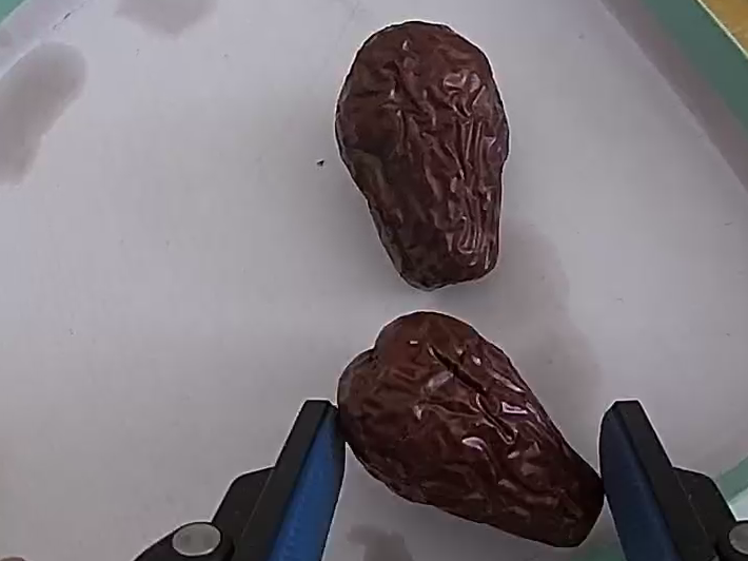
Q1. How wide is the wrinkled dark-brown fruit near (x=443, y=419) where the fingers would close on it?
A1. 29 mm

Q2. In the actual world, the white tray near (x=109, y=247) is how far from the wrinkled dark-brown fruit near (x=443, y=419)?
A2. 117 mm

